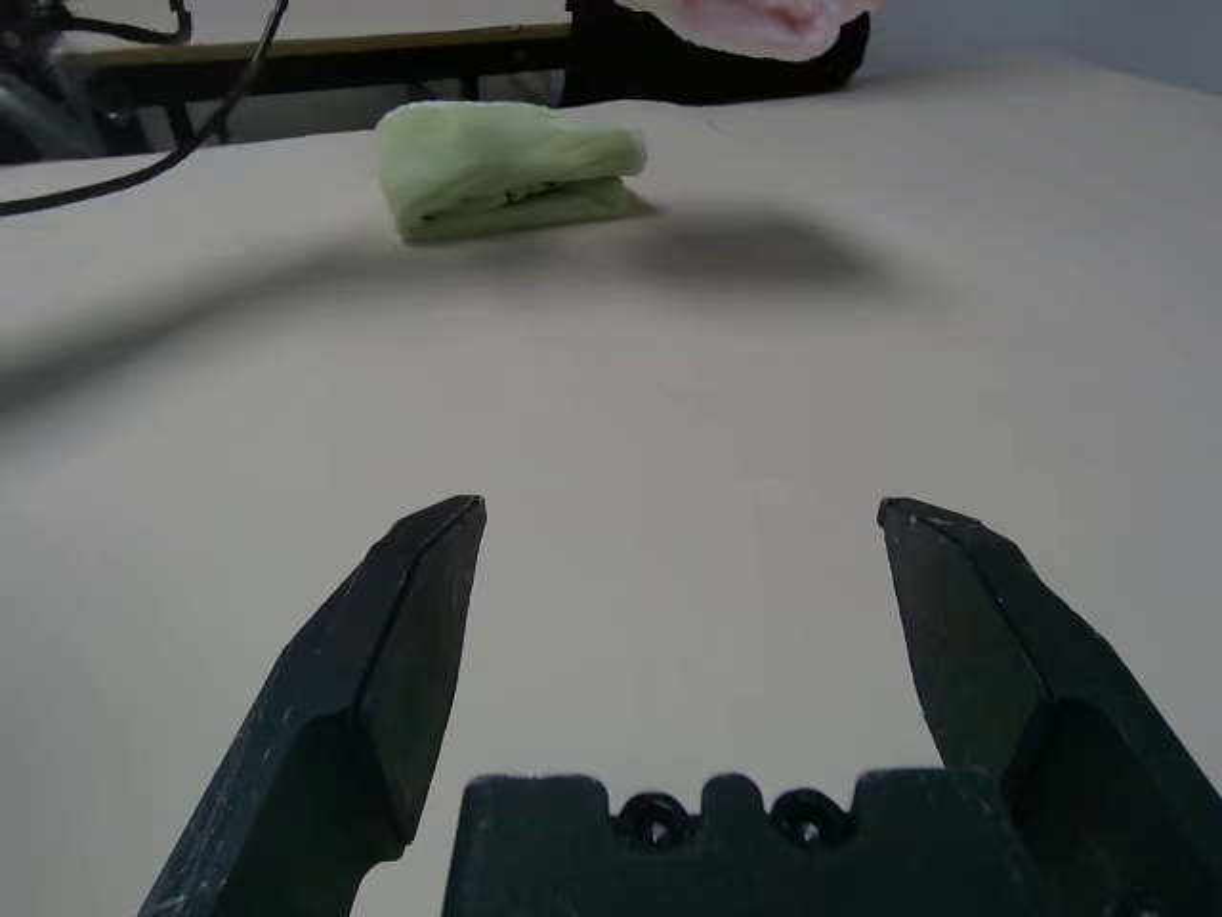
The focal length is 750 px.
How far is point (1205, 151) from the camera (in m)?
0.701
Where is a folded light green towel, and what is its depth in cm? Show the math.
Position in the image: (510, 170)
Endpoints: (379, 178), (645, 145)
Span in the image = √((645 − 379)² + (178 − 145)²) = 268 px
Physical span ≈ 18.4 cm
Distance from the camera = focal length × physical span / span in the image = 750 × 18.4 / 268 = 51.5 cm
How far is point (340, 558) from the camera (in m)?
0.251
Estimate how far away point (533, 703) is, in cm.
21.1
